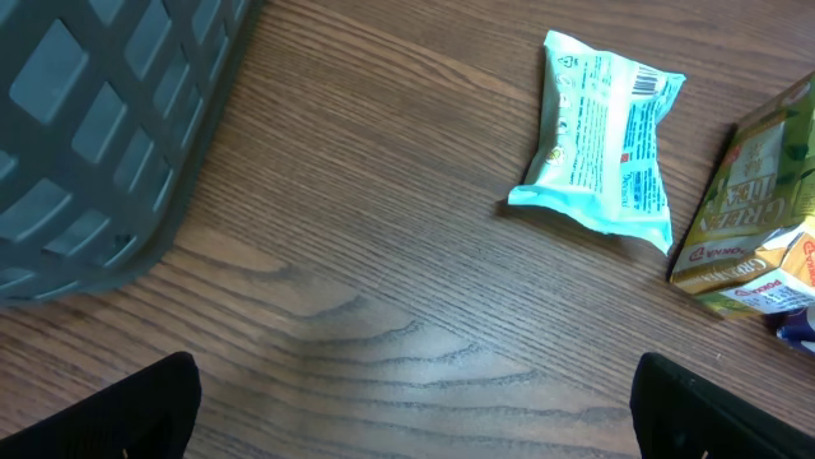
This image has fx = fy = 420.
how much up/down does the arm need to go, in the gripper's frame, to face the teal packet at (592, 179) straight on
In cm, please.
up by 0.3 cm
Which is nearer to the fingertips of the gripper, the large grey plastic basket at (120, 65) or the barcode?
(A) the barcode
(B) the large grey plastic basket
B
how far do I still have to push forward to be even with the teal packet
(A) 22.4 cm
(B) 7.7 cm
(C) 13.1 cm
(D) 4.5 cm
C
